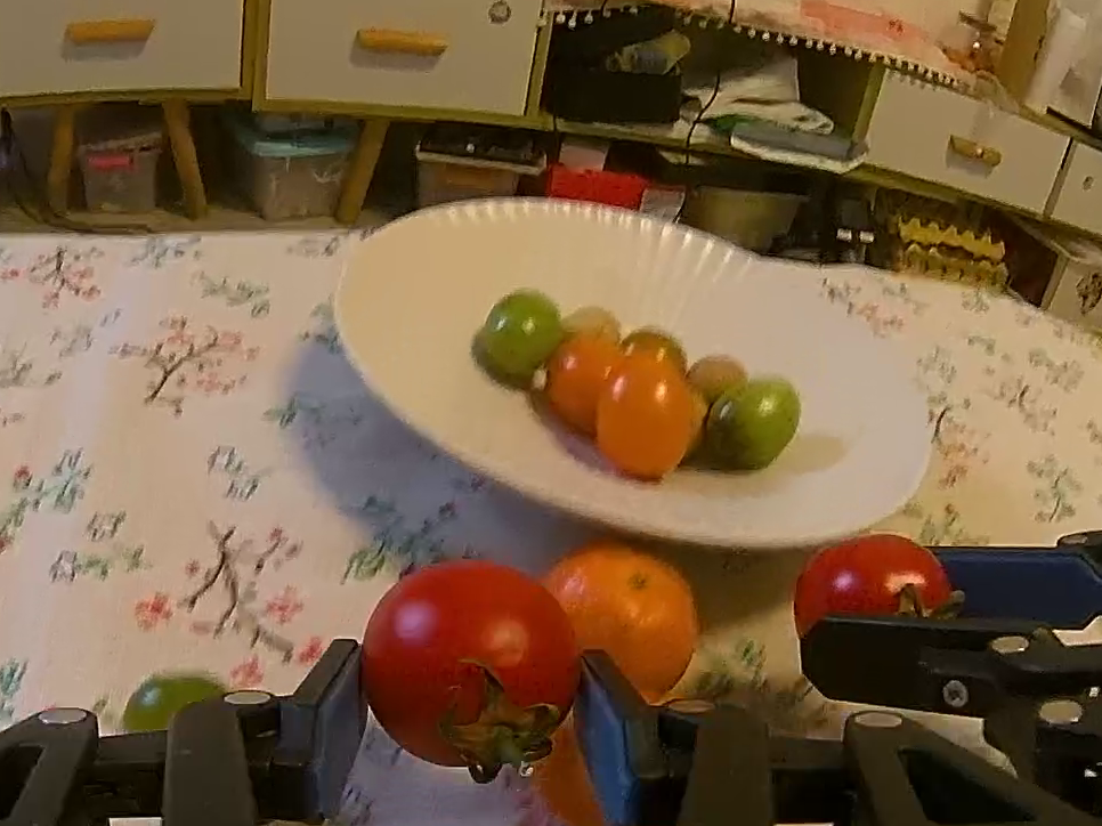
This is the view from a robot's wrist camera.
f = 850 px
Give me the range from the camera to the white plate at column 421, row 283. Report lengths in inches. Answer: Roughly 12 inches from the viewpoint.
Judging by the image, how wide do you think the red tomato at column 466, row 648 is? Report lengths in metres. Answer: 0.04 metres
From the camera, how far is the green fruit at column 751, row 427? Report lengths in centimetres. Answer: Depth: 27 centimetres.
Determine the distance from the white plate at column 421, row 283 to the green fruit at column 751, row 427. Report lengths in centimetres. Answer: 13 centimetres or so.
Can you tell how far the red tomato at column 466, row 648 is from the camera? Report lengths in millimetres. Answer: Roughly 131 millimetres from the viewpoint.
